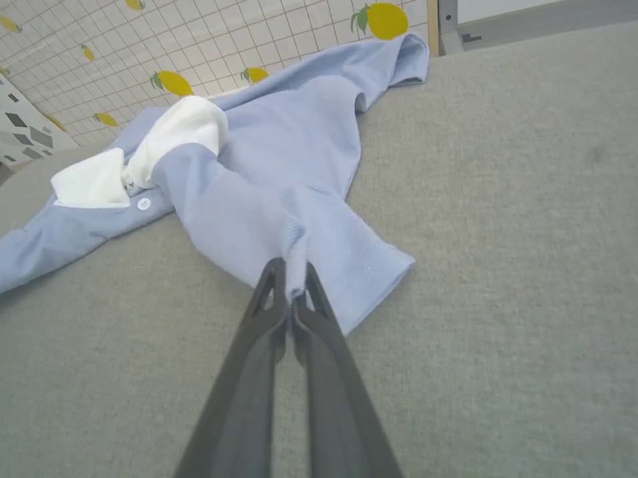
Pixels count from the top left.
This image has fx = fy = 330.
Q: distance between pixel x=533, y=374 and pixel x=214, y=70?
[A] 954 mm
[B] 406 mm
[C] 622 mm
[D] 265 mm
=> [A] 954 mm
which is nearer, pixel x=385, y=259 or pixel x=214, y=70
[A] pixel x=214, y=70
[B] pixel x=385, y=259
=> [B] pixel x=385, y=259
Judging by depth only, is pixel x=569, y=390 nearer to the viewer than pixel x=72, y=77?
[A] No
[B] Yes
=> [B] Yes
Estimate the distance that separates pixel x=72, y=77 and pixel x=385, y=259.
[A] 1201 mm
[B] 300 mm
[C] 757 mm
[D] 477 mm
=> [A] 1201 mm
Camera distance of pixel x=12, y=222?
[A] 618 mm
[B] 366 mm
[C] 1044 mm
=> [B] 366 mm
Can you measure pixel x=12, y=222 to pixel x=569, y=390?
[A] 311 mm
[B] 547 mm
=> [B] 547 mm
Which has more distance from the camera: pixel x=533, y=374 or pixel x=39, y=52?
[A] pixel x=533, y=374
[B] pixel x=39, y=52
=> [B] pixel x=39, y=52
